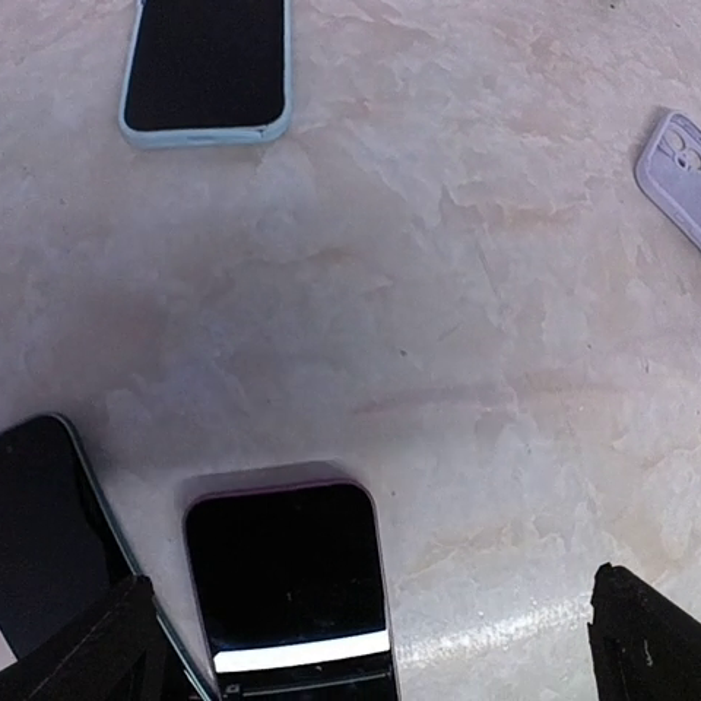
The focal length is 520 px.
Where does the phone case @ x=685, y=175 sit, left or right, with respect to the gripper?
right
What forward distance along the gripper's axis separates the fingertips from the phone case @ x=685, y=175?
21.2 centimeters
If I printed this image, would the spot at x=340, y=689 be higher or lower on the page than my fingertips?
lower
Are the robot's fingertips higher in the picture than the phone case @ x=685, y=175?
no
